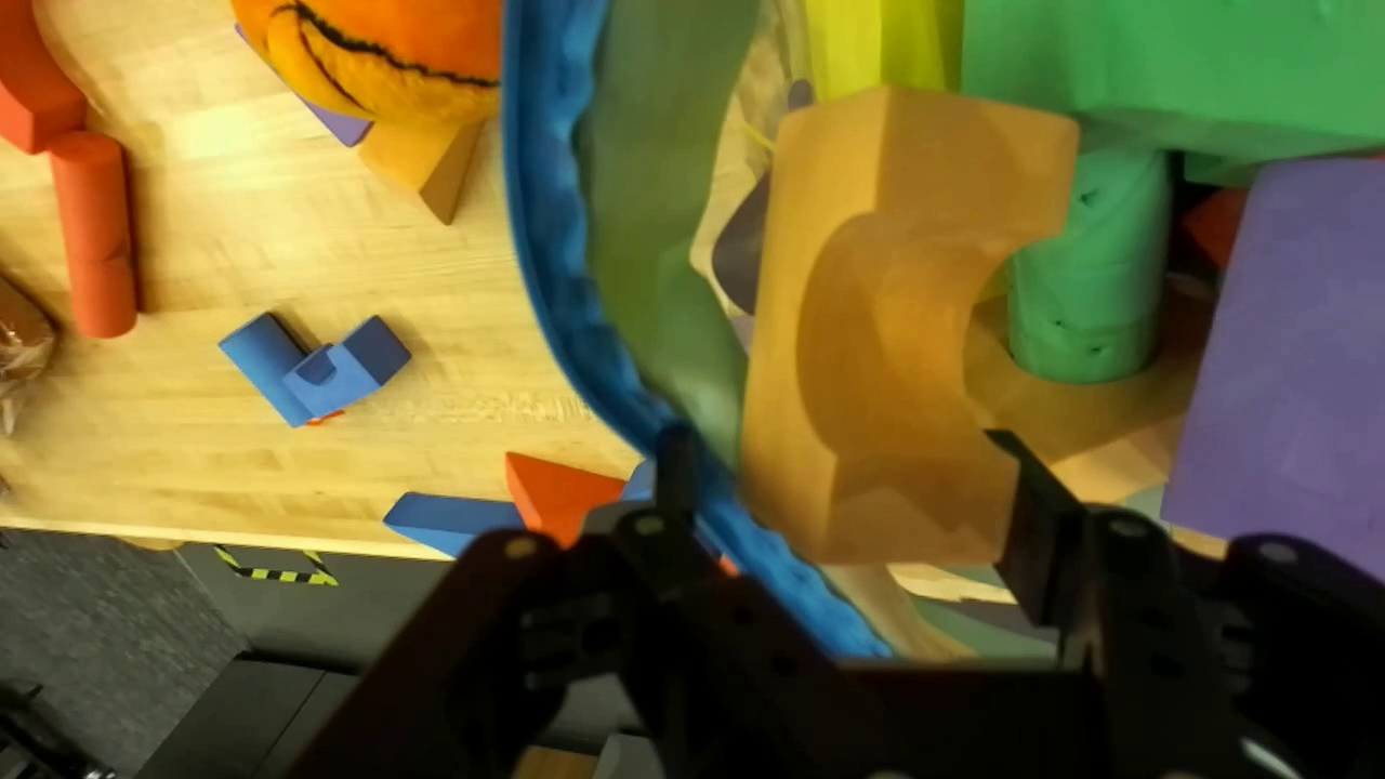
[request] Let me know whether the dark blue notched block near (348, 369) exceeds 0.09 metres in width.
[reply] no
[request] Could you tell me how long the dark blue notched block near (348, 369) is in the real world in m? Reply in plain English.
[reply] I make the dark blue notched block near (348, 369) about 0.081 metres.
[request] The dark blue notched block near (348, 369) — depth in m? Reply in plain English.
[reply] It's 0.510 metres away.
